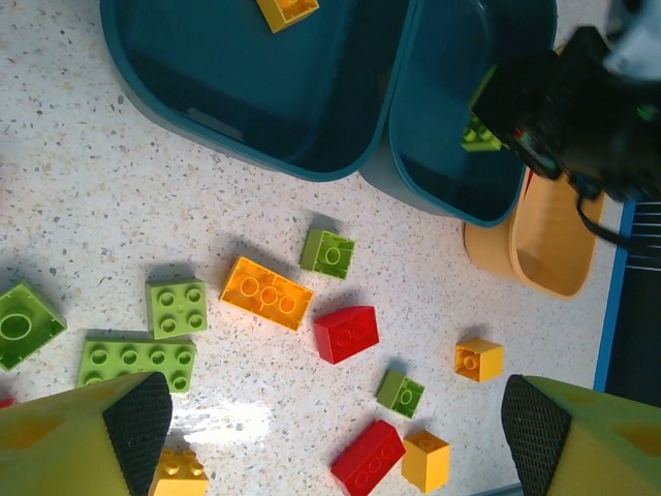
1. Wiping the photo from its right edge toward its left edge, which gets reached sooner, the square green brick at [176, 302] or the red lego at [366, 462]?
the red lego
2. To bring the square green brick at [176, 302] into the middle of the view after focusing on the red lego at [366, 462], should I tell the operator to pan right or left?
left
